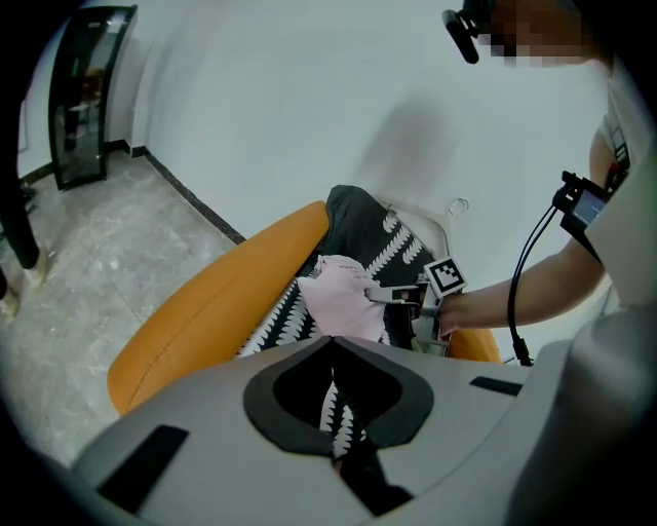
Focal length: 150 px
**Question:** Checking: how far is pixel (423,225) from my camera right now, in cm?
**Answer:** 47.8 centimetres.

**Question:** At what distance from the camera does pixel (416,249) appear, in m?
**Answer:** 0.476 metres.

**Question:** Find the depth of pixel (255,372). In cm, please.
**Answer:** 6.2 centimetres.

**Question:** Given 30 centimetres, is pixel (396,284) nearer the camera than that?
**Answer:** No.

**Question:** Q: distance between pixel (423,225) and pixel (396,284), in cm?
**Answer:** 22.5 centimetres.

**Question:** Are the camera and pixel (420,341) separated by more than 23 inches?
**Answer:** No.

